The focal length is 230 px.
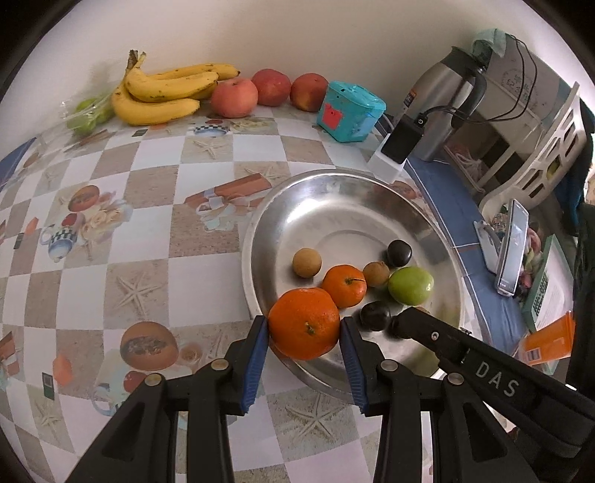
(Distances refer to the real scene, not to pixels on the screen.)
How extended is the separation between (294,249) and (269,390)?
0.127 m

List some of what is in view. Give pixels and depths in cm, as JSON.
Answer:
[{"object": "wide shiny steel bowl", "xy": [260, 223], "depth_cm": 18.4}, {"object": "round orange tangerine", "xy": [304, 323], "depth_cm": 10.9}, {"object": "smaller tangerine", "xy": [344, 285], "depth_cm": 18.0}, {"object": "green fruit", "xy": [411, 285], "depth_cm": 19.5}, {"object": "checked counter", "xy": [148, 230], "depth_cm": 18.4}]

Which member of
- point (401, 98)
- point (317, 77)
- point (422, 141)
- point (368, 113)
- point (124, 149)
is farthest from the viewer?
point (401, 98)

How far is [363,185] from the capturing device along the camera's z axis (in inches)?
9.82

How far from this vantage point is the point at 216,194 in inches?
8.72

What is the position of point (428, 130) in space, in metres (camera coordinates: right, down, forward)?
(0.261, -0.269, 0.358)

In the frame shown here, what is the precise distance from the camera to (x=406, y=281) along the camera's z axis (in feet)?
0.645

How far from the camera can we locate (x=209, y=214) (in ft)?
0.685

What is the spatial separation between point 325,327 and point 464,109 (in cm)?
40.4

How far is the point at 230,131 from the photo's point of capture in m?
0.274

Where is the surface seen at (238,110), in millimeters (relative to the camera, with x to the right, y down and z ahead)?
(-92, -223, 276)

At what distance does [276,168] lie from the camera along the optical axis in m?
0.259

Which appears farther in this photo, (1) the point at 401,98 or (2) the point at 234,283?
(1) the point at 401,98

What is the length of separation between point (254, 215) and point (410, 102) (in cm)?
40.7

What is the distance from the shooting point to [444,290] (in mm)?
226

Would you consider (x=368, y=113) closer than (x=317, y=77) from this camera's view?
Yes

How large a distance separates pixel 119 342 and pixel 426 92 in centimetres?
58.2

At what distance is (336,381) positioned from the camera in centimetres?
15.2
